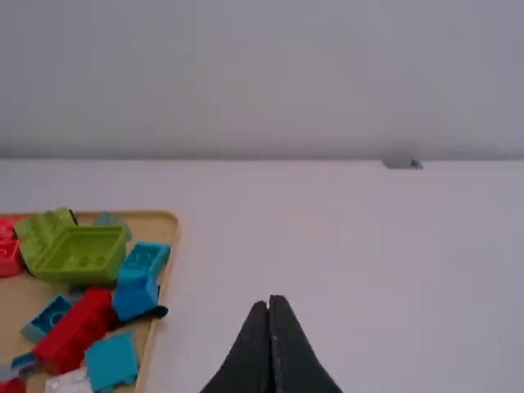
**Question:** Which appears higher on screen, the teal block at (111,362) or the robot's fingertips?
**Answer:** the robot's fingertips

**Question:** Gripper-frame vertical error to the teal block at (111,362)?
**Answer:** down 0.142 m

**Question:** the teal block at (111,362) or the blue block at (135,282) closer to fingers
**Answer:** the teal block

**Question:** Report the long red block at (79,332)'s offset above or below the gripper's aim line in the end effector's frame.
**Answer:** down 0.133 m

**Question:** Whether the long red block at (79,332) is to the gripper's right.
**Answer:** nope

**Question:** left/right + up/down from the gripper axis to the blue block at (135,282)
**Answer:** left 0.126 m; down 0.128 m

